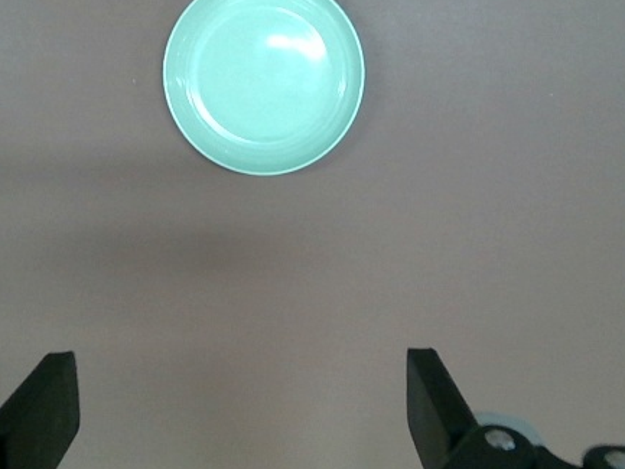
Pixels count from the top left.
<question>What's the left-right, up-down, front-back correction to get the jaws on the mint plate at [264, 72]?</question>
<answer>right: 0.0 inches, up: 3.8 inches, forward: 16.4 inches</answer>
